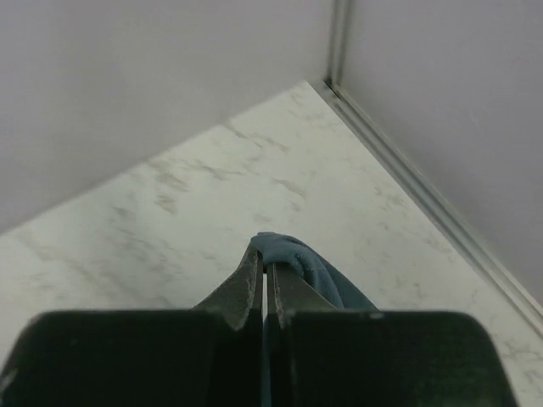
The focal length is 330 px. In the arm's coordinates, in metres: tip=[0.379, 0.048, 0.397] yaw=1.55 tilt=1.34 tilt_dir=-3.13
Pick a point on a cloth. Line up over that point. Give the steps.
Cloth: at (277, 248)
Where the gripper would land: (297, 335)
Error right in the picture: about 0.006 m, ignoring height (the point only appears left of the landing spot because of the viewpoint)
Error up in the picture: about -0.004 m
Picture right, in the arm's axes = (cos(yaw), sin(yaw)) = (cos(1.55), sin(1.55)) = (0.021, 1.000)
Picture up, in the arm's axes = (-sin(yaw), cos(yaw)) = (-1.000, 0.021)
Move = error right * picture right + error up * picture up = 0.006 * (0.021, 1.000) + (-0.004) * (-1.000, 0.021) = (0.004, 0.006) m
New position = tip + move = (0.379, 0.048) + (0.004, 0.006) = (0.383, 0.054) m
Distance to move = sqrt(0.004^2 + 0.006^2) = 0.007 m
Lined up already (within 0.02 m)? 0.007 < 0.02, so yes
